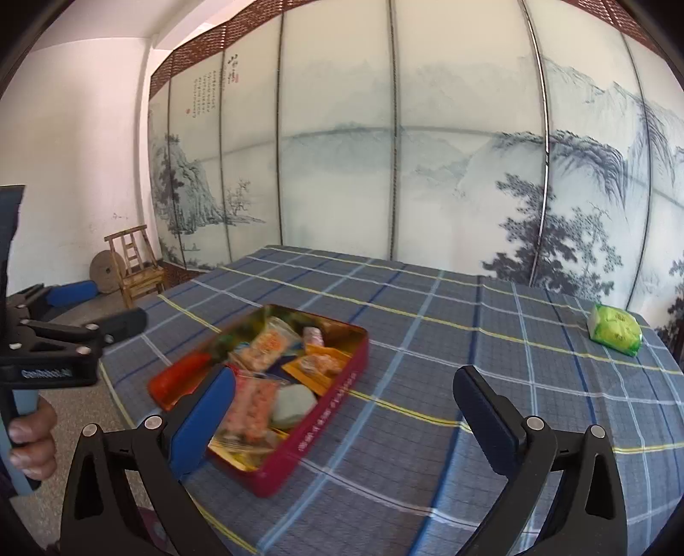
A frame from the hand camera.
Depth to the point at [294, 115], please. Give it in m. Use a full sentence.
From where the picture was taken, the point at [294, 115] is about 0.863 metres away.
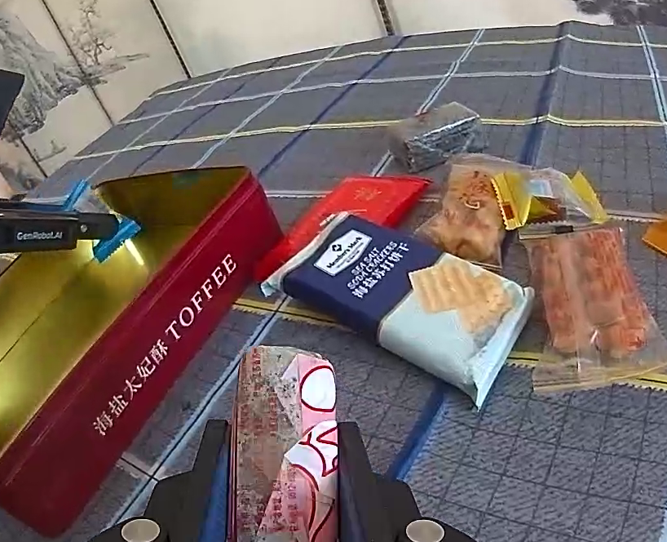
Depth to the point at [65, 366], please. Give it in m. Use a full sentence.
From where the picture was taken, the point at [65, 366] is about 0.290 metres away.
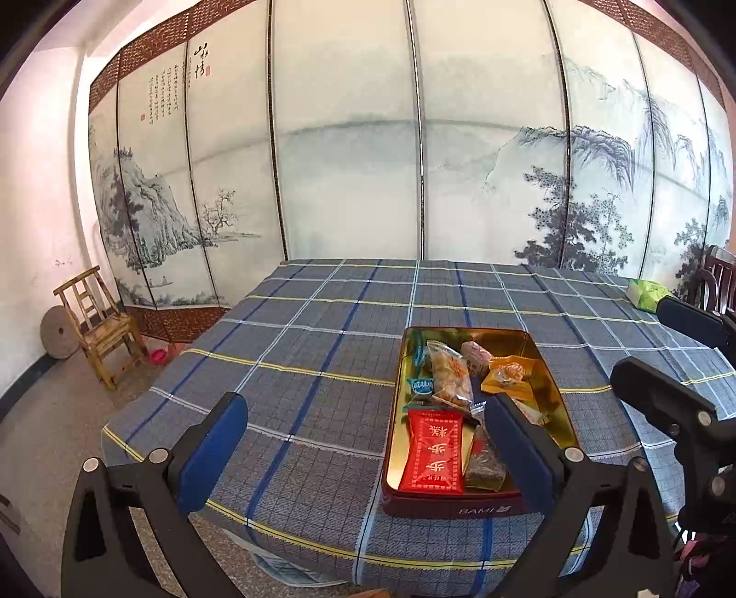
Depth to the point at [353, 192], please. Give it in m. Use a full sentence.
From where the picture was taken, the point at [353, 192] is about 0.860 metres away.
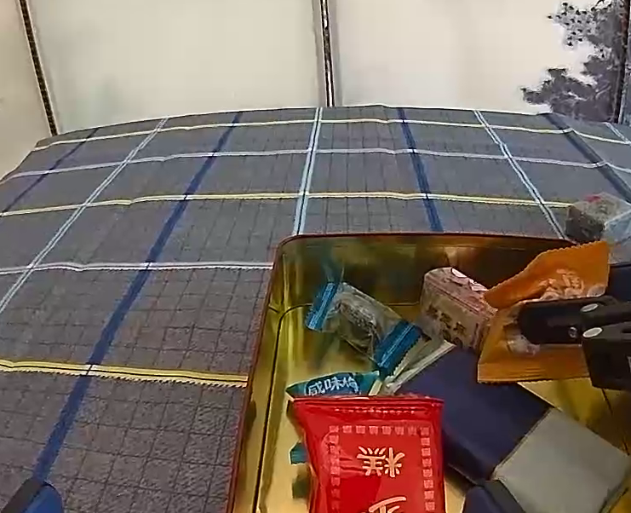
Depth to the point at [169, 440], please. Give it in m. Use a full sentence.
From where the picture was taken, the point at [169, 440] is about 0.227 metres away.
